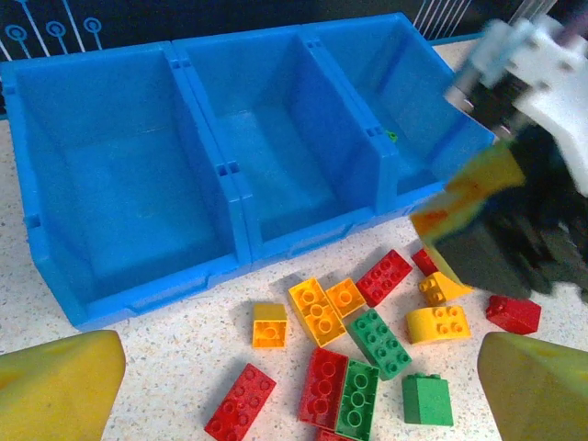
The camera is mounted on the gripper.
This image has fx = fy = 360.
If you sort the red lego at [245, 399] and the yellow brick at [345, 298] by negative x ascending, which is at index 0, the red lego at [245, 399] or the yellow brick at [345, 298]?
The yellow brick
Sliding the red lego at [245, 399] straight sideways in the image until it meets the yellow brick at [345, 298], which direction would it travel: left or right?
Right
